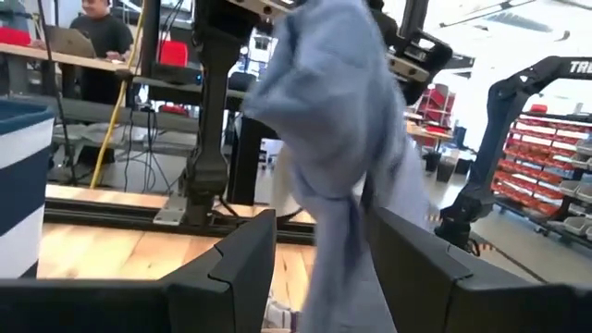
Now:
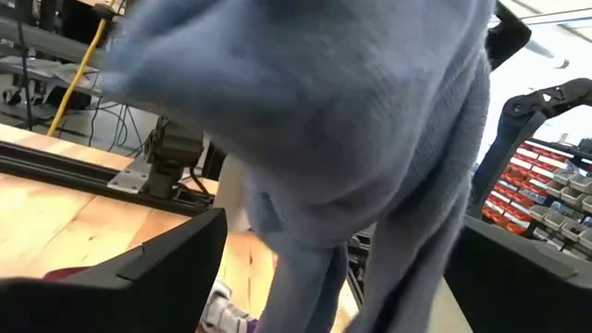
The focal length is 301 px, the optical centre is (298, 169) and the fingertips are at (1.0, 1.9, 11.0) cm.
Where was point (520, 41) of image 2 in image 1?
[445, 59]
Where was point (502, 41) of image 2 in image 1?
[433, 60]
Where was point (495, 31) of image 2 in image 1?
[431, 51]
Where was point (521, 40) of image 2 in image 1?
[445, 58]
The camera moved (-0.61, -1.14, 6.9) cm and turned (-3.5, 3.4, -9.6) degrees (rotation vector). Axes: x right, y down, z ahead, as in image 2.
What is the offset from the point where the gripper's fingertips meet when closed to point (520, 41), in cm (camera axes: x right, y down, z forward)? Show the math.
In image 1: (445, 59)
Lens distortion: small
With the camera's turn undone = (445, 59) rotated by (3.5, -3.4, 9.6) degrees = (444, 66)
Parallax in x = 444 - 520 = -76 px
Pixels from centre = 444 - 298 = 146 px
Depth = (focal length × move right - pixels from centre × move ahead) / parallax = (301 × (-0.61) - 146 × 6.9) / (-76) = (-183.61 - 1007.4) / (-76) = -1191.01 / (-76) = 15.7 cm
Right of the camera ≈ 11.8 cm
Down from the camera ≈ -6.8 cm
From the fingertips = (right, down, depth) - fingertips = (11.8, -6.8, 15.7) - (1.0, 1.9, 11.0) = (10.8, -8.7, 4.7) cm
If I closed now, would that point be between the fingertips? no
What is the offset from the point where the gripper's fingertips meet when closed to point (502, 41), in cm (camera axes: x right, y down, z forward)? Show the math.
In image 1: (433, 60)
Lens distortion: small
With the camera's turn undone = (433, 60) rotated by (3.5, -3.4, 9.6) degrees = (432, 65)
Parallax in x = 432 - 502 = -70 px
Pixels from centre = 432 - 298 = 134 px
Depth = (focal length × move right - pixels from centre × move ahead) / parallax = (301 × (-0.61) - 134 × 6.9) / (-70) = (-183.61 - 924.6) / (-70) = -1108.21 / (-70) = 15.8 cm
Right of the camera ≈ 10.9 cm
Down from the camera ≈ -6.9 cm
From the fingertips = (right, down, depth) - fingertips = (10.9, -6.9, 15.8) - (1.0, 1.9, 11.0) = (9.9, -8.8, 4.8) cm
If I closed now, would that point be between the fingertips? no
